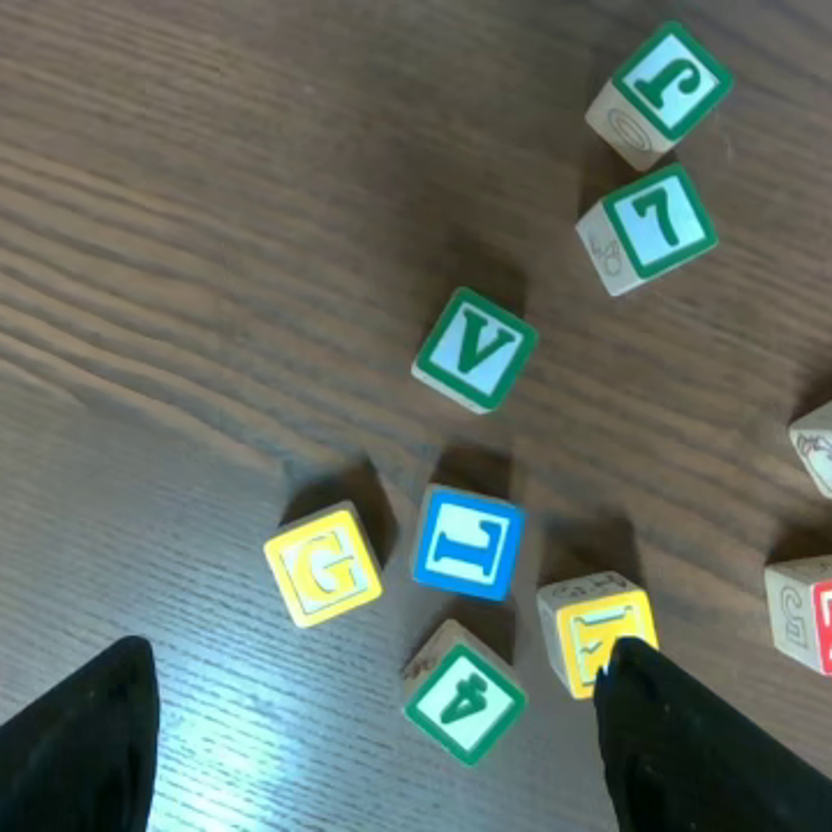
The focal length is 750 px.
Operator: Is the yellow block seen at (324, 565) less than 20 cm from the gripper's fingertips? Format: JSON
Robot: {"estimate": true}
